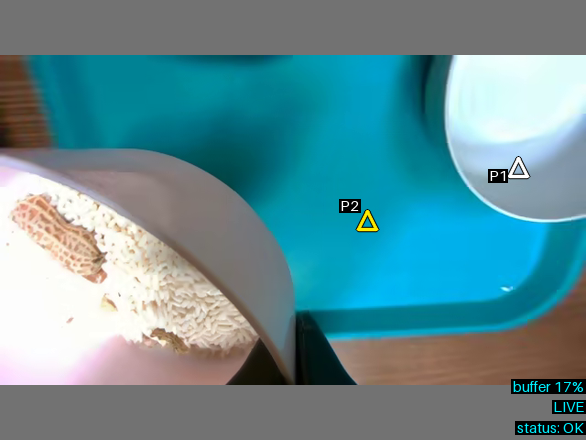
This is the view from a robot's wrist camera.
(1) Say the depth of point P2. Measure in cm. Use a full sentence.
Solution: From the lens, point P2 is about 18.9 cm away.
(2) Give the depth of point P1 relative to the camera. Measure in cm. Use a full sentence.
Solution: Point P1 sits 16.9 cm from the camera.
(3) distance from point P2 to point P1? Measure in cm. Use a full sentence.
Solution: The distance separating point P2 and point P1 is roughly 9.0 cm.
